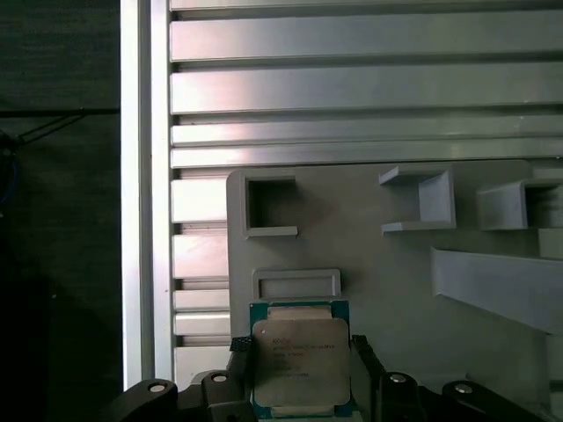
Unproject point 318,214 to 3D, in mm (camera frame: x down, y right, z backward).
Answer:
(0, 27, -245)

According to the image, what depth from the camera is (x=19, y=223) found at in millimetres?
1103

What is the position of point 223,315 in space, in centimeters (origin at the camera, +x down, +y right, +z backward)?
(7.2, -4.0, -24.8)

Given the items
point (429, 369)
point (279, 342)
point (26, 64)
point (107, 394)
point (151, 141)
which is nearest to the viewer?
point (279, 342)

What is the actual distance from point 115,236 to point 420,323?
3.465 feet

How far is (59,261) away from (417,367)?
3.820 ft

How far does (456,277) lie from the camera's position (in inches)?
8.36

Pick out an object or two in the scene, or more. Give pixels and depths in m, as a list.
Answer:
- table (352, 79): 0.256 m
- cpu (299, 356): 0.152 m
- grey fixture (396, 273): 0.242 m

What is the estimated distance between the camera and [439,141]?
0.830 feet

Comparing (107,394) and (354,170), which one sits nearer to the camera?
(354,170)

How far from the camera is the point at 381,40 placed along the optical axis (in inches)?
10.12

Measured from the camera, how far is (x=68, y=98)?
113.1 centimetres

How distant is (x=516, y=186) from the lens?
0.677ft

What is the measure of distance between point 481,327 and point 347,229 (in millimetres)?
116

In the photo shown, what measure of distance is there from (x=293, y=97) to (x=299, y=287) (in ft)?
0.449

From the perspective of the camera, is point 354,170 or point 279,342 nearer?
point 279,342

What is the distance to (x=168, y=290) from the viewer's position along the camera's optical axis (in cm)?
25.0

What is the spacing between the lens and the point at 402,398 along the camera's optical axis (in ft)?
0.325
